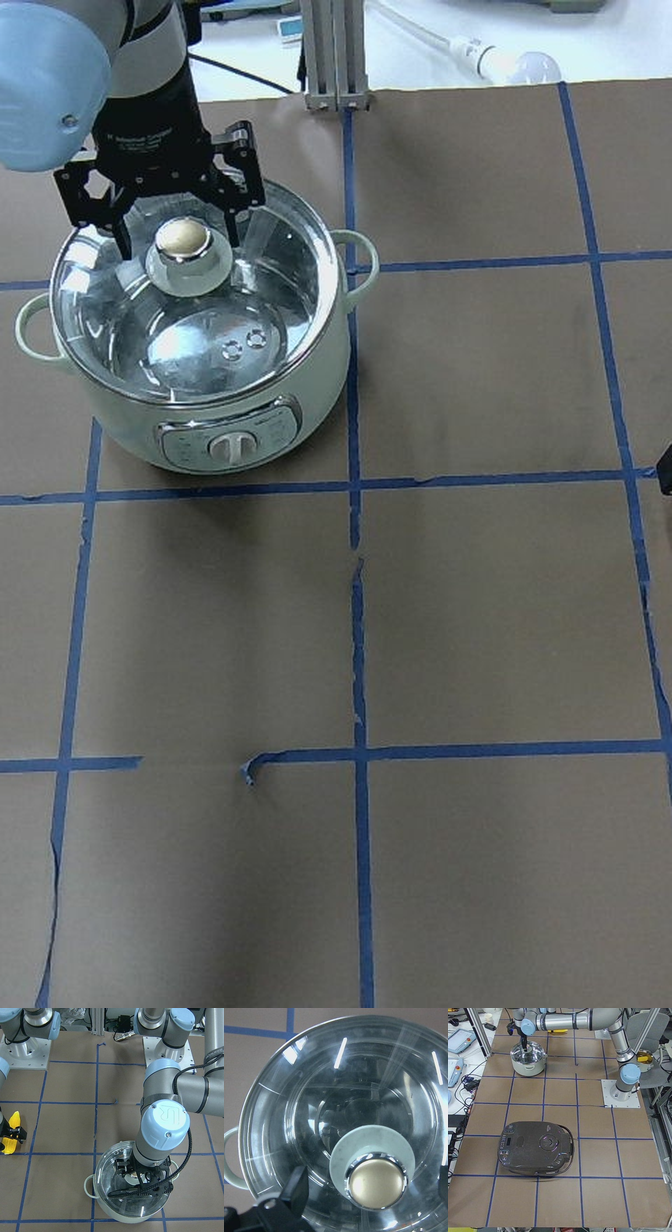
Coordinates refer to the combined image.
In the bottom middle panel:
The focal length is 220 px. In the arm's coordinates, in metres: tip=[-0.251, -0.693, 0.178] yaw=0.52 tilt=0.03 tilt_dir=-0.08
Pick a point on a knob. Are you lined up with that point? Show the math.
Knob: at (377, 1181)
Where the gripper would land: (372, 1172)
Offset right in the image ≈ 0.002 m
Offset up in the image ≈ 0.000 m
Image right, in the arm's axes = (cos(yaw), sin(yaw)) = (cos(0.52), sin(0.52)) = (0.868, 0.497)
Image up, in the arm's axes = (-sin(yaw), cos(yaw)) = (-0.497, 0.868)
Move = offset right × image right + offset up × image up = 0.002 × (0.868, 0.497) + 0.000 × (-0.497, 0.868) = (0.002, 0.001) m
Goal = tip + move = (-0.251, -0.693) + (0.002, 0.001) = (-0.249, -0.692) m
Distance to move = √(0.002² + 0.001²) = 0.002 m
Lined up (within 0.02 m)? 0.002 < 0.02, so yes
